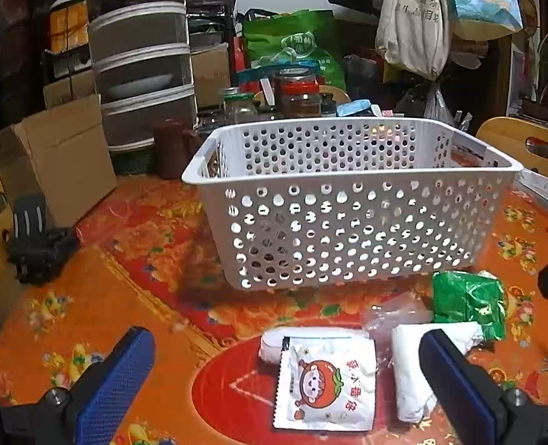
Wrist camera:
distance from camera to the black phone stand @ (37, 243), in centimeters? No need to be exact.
The black phone stand @ (37, 243) sits about 32 cm away.
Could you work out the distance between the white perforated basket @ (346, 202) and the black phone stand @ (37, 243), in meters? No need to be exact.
About 0.38 m, straight-line.
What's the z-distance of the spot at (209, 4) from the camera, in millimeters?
That's 900 mm.
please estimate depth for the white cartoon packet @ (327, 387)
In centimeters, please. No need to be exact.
Approximately 18 cm.
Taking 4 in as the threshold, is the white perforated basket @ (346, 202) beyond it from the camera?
Yes
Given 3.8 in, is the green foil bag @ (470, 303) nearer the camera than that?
No
